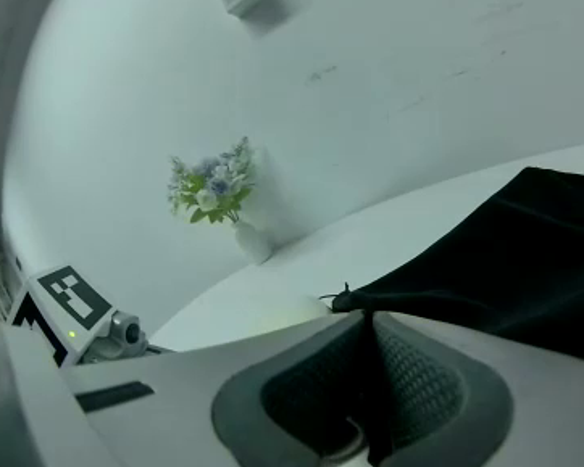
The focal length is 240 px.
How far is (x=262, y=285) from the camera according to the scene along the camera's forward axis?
0.577 metres

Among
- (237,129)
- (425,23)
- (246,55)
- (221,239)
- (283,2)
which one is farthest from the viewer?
(221,239)

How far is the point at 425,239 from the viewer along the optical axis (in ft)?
1.047

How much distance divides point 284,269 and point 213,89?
1.548ft

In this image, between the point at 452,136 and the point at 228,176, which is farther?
the point at 228,176

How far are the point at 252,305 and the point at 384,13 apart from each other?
2.187 ft

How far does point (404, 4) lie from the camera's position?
32.6 centimetres

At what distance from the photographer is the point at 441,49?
0.342 m

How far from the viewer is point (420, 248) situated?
12.23 inches

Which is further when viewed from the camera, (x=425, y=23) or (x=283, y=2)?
(x=283, y=2)

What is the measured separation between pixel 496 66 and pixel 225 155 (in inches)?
25.99

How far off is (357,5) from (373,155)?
0.335 m

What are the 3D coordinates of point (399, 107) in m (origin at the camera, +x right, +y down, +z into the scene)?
(0.215, -0.265, 0.432)

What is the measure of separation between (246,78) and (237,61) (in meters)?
0.046

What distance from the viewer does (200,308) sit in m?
0.711

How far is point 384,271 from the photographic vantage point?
324 millimetres

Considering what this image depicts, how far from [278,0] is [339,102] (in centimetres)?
28.0

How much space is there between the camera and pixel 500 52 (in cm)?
29.1

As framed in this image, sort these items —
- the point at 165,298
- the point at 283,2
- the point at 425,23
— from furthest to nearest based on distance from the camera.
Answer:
the point at 165,298 → the point at 283,2 → the point at 425,23

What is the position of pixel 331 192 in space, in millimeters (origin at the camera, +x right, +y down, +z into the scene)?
(93, -98, 581)

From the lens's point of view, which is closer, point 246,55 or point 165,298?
point 246,55

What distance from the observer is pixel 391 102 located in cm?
43.4

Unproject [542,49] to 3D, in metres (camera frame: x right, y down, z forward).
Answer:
(0.509, -0.386, 0.242)
